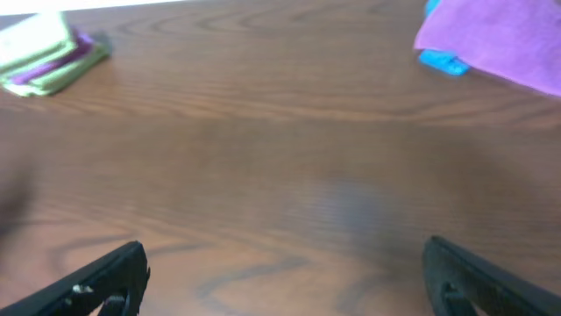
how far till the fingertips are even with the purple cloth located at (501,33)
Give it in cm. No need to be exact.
The purple cloth located at (501,33) is 31 centimetres ahead.

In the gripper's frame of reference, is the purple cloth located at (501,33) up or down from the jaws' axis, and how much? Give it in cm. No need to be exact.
In the gripper's frame, the vertical correction needed to align with the purple cloth located at (501,33) is 6 centimetres up.

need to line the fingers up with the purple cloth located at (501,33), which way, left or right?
That's right.

